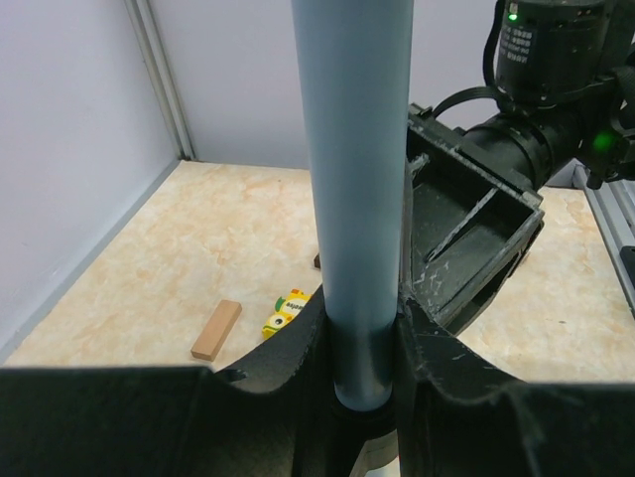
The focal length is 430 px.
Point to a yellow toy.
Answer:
(287, 308)

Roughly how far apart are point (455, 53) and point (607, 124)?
0.45m

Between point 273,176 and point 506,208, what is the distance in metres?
0.60

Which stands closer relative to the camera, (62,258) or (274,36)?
(62,258)

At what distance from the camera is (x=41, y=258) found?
23.25 inches

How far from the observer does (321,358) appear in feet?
0.33

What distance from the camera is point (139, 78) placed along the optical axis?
2.421 ft

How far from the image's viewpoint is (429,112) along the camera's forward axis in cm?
22.7

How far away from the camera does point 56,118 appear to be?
0.59m

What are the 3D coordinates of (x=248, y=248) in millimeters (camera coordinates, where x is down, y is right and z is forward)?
(15, -95, 619)

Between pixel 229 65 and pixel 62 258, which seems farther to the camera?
pixel 229 65

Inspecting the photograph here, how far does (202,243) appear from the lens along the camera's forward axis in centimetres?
63.6

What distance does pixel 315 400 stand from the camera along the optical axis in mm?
87

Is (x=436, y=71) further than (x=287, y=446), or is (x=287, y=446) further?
(x=436, y=71)

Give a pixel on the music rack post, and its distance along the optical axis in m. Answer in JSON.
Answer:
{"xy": [353, 199], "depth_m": 0.078}

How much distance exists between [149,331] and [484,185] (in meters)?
0.45

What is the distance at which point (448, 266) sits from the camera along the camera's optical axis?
17.9cm

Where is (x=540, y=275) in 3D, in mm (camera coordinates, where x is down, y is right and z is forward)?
(49, 290, 528)
